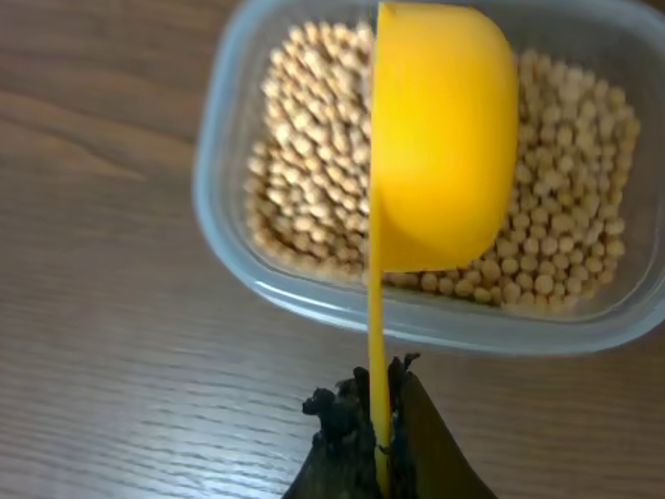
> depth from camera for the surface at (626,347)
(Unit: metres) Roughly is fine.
Approximately 0.21 metres.
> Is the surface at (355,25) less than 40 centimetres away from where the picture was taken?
Yes
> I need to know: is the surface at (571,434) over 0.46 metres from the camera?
No
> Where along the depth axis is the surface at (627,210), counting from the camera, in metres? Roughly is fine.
The surface at (627,210) sits about 0.17 metres away.
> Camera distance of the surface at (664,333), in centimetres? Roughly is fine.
Close to 21 centimetres.
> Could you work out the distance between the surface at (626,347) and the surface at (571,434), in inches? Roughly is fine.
It comes to 2 inches.
